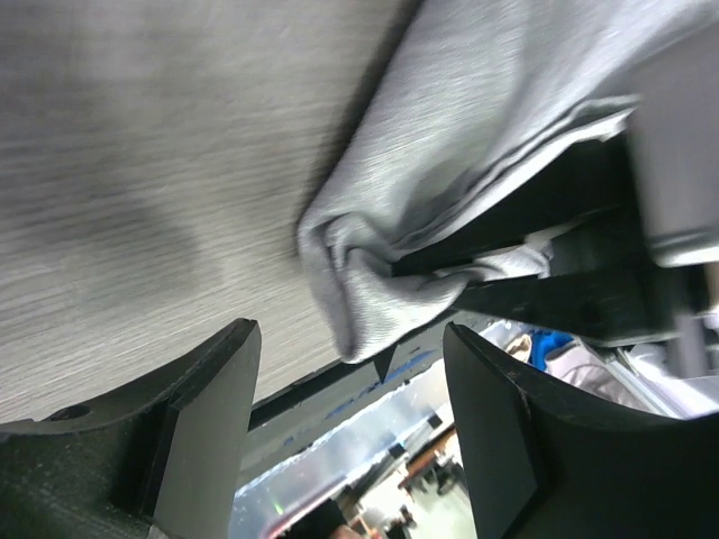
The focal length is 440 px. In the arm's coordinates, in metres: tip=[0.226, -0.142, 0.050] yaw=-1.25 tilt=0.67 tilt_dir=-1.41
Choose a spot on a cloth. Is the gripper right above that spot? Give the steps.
Cloth: pixel (443, 118)
Going straight down, the gripper lands at: (284, 249)
Error right in the image ~ 0.057 m
Error up in the image ~ 0.042 m
Image right, in the arm's axes = (cos(yaw), sin(yaw)) = (cos(-1.25), sin(-1.25)) = (0.315, -0.949)
Image up, in the arm's axes = (-sin(yaw), cos(yaw)) = (0.949, 0.315)
Move = error right * image right + error up * image up = 0.057 * (0.315, -0.949) + 0.042 * (0.949, 0.315) = (0.058, -0.041) m
New position = tip + move = (0.226, -0.142) + (0.058, -0.041) = (0.284, -0.183) m
Distance to move = sqrt(0.058**2 + (-0.041)**2) = 0.071 m
Lined up (within 0.02 m)? 0.071 >= 0.02, so no
